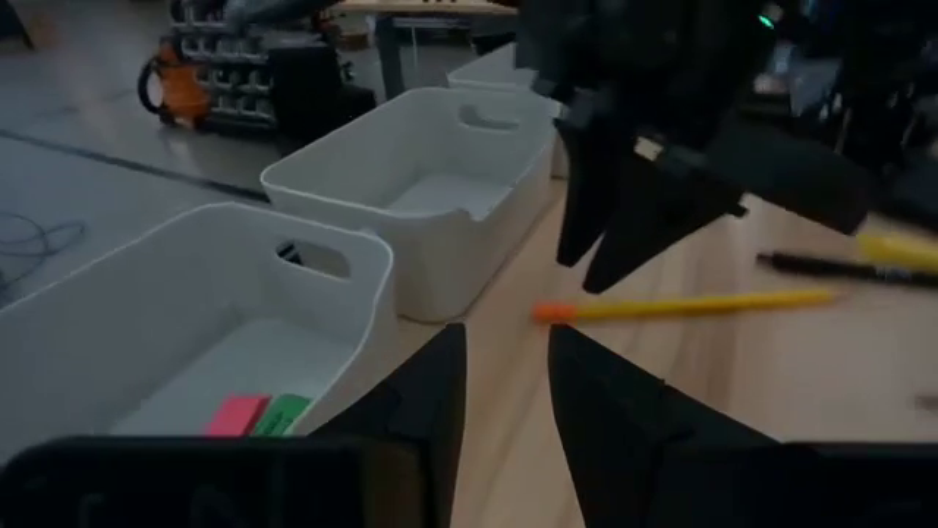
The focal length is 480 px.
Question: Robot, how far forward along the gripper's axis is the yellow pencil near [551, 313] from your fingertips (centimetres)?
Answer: Estimated 16.3 cm.

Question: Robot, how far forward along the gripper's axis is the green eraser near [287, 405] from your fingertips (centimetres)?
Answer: Estimated 10.2 cm.

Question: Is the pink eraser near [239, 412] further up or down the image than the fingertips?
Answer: The pink eraser near [239, 412] is further down in the image.

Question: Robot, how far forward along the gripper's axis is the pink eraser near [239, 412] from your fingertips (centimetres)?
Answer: Estimated 9.7 cm.

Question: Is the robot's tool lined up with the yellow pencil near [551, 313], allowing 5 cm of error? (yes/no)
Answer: no

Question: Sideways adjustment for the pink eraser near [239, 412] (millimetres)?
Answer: 125 mm to the left.

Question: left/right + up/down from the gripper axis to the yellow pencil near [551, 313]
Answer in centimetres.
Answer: Move 3.7 cm to the right and 6.8 cm down.

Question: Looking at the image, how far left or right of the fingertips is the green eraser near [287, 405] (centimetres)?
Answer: 10.3 cm to the left or so.

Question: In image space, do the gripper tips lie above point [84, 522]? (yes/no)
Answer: Yes.

